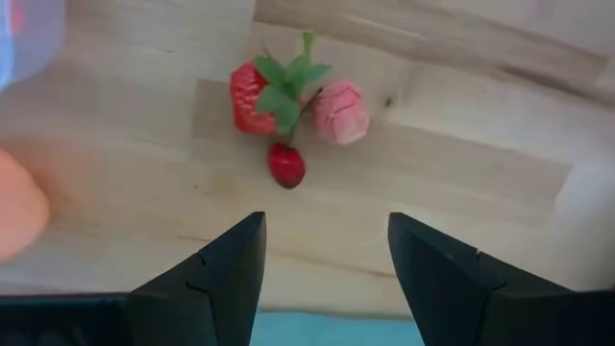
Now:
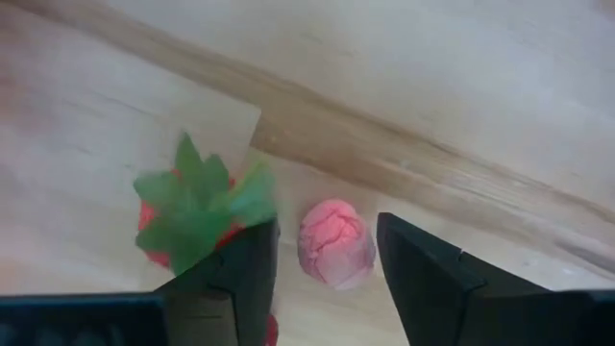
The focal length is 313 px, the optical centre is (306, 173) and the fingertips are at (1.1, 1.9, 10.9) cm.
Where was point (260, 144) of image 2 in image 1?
[261, 17]
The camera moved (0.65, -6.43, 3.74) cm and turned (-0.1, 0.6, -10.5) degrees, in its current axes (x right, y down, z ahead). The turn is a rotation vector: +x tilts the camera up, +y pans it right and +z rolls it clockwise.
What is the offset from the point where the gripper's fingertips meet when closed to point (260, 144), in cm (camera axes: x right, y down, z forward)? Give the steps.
Same point in image 1: (261, 17)
Lens distortion: small
Without the rotation = (261, 17) rotated by (0.1, -0.6, 10.5) degrees = (287, 10)
Parallax in y = 10 - 144 = -134 px
Pixels from centre = 10 - 173 = -163 px
Depth = (focal length · move down - pixels from centre · move ahead) / parallax = (313 · (-6.43) - (-163) · 3.74) / (-134) = (-2012.59 - (-609.62)) / (-134) = -1402.97 / (-134) = 10.5 cm
Right of the camera = (x - centre x) · depth / focal length = (260 - 306) · 10.5 / 313 = -1.5 cm
Down from the camera = (y - centre y) · depth / focal length = (144 - 173) · 10.5 / 313 = -1.0 cm
From the fingertips = (right, down, depth) - fingertips = (-1.5, -1.0, 10.5) - (1.1, 1.9, 10.9) = (-2.6, -2.9, -0.4) cm
Between the fingers? no
